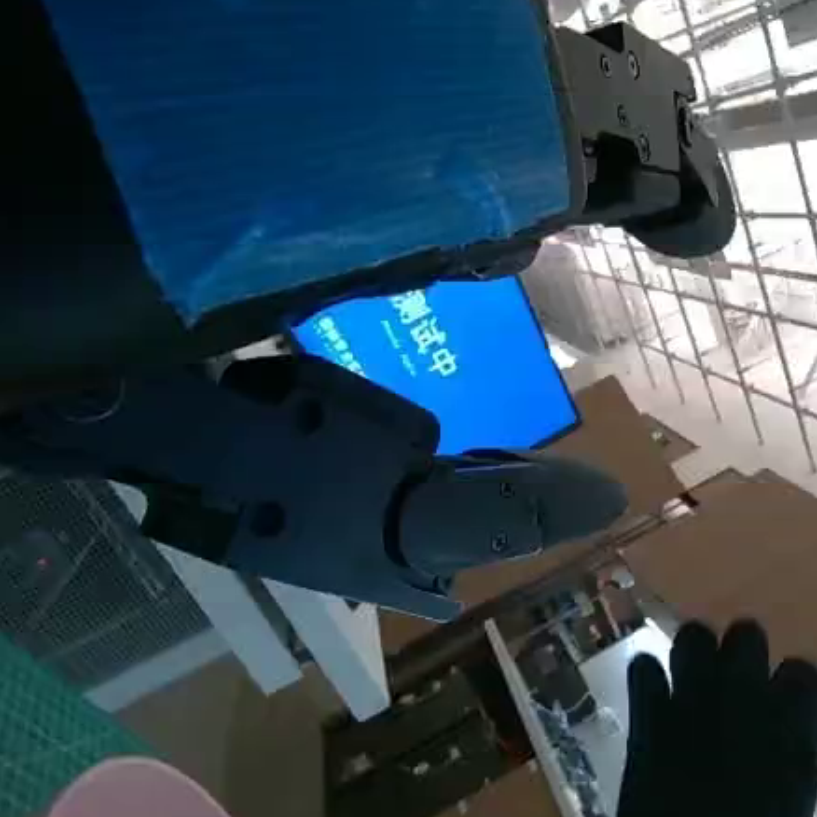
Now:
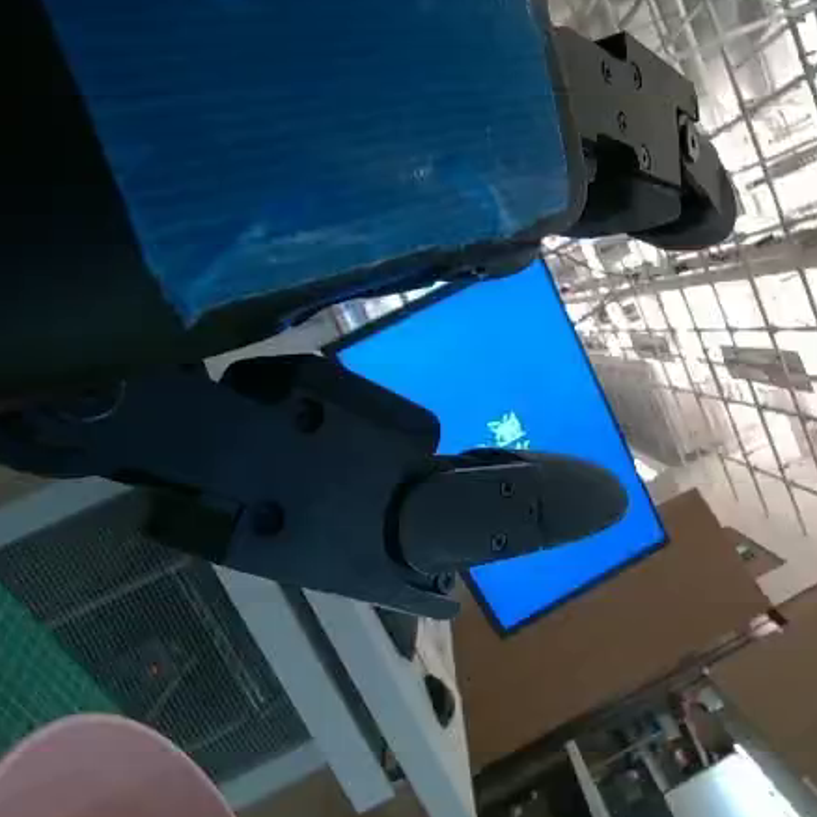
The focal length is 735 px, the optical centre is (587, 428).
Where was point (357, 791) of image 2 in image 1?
[264, 676]
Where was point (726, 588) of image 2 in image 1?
[641, 473]
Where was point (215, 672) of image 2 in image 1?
[105, 562]
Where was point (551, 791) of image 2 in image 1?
[469, 666]
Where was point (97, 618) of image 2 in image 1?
out of view
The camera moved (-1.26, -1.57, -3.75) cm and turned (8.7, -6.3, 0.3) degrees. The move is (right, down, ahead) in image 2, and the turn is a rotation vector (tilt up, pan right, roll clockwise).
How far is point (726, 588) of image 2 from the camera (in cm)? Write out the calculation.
In image 1: (641, 473)
Lens distortion: small
With the camera's turn undone = (641, 473) rotated by (-8.7, 6.3, -0.3) degrees = (726, 588)
Parallax in x = 726 − 726 = 0 px, too small to triangulate
Depth by eye ≈ 390.8 cm
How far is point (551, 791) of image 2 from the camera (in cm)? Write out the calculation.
In image 1: (469, 666)
Lens distortion: small
With the camera's turn undone = (469, 666) rotated by (-8.7, 6.3, -0.3) degrees = (548, 794)
Parallax in x = 548 − 551 = -3 px, too small to triangulate
Depth by eye ≈ 322.3 cm
